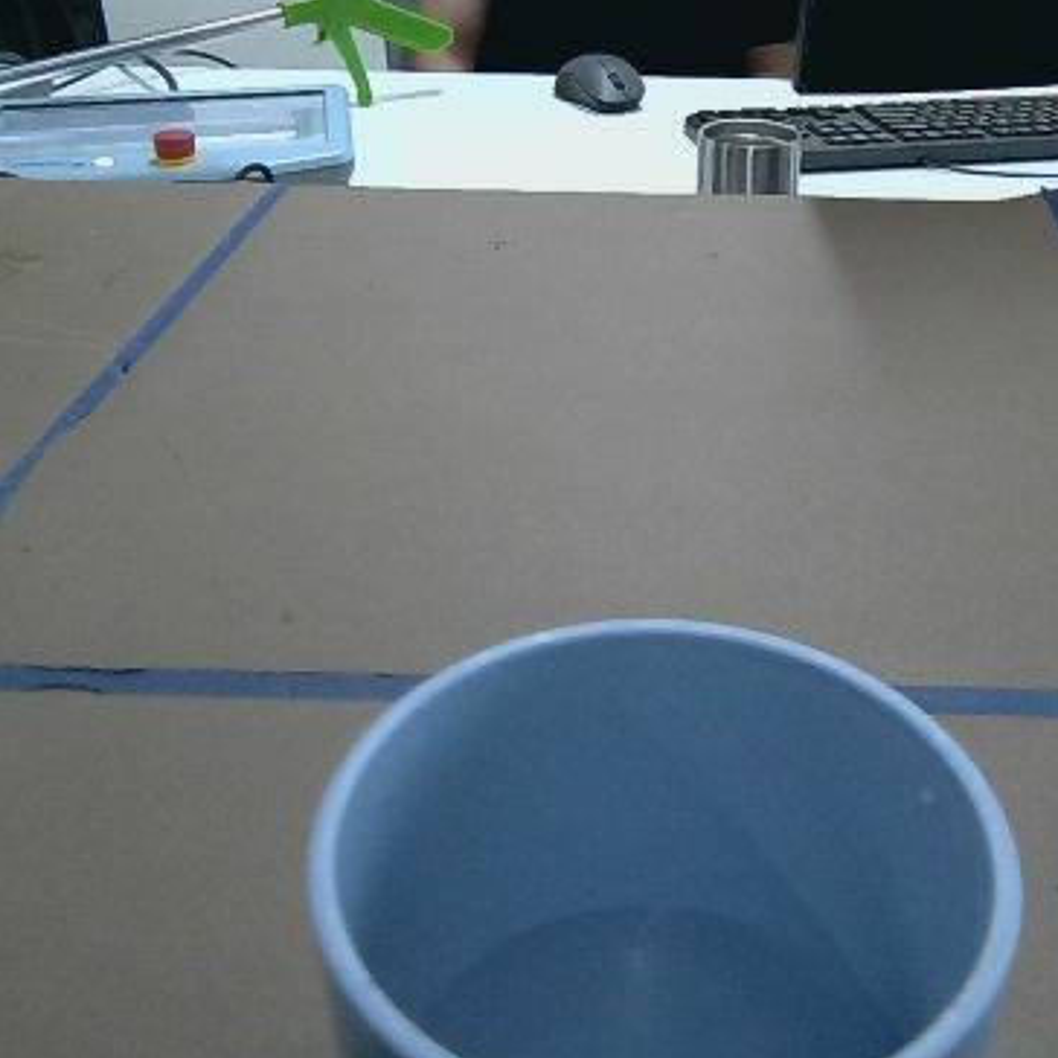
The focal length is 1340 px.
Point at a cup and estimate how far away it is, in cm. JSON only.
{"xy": [632, 838], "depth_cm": 19.3}
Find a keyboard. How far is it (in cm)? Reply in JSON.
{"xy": [934, 132], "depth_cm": 113.5}
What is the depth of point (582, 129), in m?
1.187
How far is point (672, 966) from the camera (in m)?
0.198
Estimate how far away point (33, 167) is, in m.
0.967
